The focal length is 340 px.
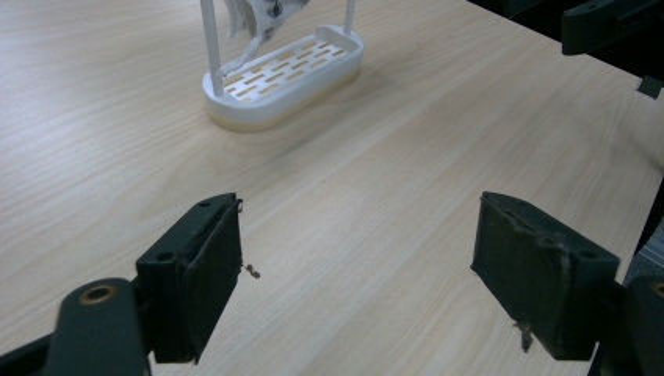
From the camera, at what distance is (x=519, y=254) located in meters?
0.069

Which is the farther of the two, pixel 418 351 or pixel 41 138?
pixel 41 138

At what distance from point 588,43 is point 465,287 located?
148 millimetres

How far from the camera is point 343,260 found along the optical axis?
8.16 inches

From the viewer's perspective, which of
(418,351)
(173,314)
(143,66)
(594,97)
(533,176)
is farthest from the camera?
(594,97)

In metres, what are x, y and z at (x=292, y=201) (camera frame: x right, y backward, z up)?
(-0.027, -0.231, -0.009)

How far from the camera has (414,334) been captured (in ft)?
0.604

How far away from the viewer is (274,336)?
175 millimetres

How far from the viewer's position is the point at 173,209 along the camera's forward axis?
21.5 cm

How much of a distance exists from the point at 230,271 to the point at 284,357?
105 millimetres

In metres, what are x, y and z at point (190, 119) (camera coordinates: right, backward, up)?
(-0.112, -0.268, 0.054)

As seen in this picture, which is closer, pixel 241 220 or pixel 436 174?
pixel 241 220

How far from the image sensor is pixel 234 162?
246 mm

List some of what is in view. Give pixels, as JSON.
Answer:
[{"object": "rack", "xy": [282, 77]}]

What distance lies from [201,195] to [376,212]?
0.387 feet

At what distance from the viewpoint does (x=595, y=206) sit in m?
0.263

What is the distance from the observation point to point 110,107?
0.267m

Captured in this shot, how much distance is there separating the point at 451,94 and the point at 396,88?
5.6cm
